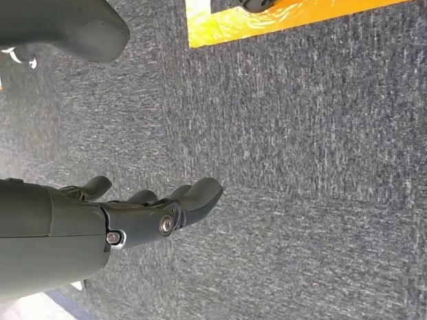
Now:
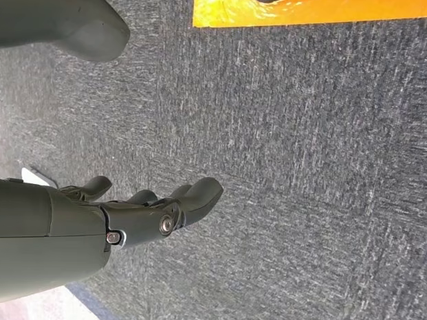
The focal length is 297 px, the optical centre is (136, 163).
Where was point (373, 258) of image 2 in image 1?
out of view
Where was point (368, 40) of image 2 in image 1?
[368, 29]
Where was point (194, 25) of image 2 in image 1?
[190, 46]
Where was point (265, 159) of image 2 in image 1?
[284, 165]
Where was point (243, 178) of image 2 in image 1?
[265, 188]
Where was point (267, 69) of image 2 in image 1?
[271, 75]
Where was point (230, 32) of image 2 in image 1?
[227, 46]
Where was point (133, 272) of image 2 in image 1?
[165, 308]
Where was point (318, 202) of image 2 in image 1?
[351, 202]
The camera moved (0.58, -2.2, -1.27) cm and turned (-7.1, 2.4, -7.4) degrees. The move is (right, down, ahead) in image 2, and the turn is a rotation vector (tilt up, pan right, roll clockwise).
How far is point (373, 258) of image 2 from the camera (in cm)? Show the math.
Same point in image 1: out of view, so can't triangulate
Estimated depth ≈ 47.0 cm
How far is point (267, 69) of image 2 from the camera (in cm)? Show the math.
Same point in image 1: (271, 75)
Lens distortion: small
With the camera's turn undone = (271, 75) rotated by (7.1, -2.4, 7.4) degrees = (274, 54)
Parallax in y = 54 - 69 = -15 px
Pixels from centre = 54 - 163 = -109 px
Depth = (focal length × move down - pixels from centre × move ahead) / parallax = (297 × (-2.2) - (-109) × (-1.27)) / (-15) = (-653.4 - 138.43) / (-15) = -791.83 / (-15) = 52.8 cm
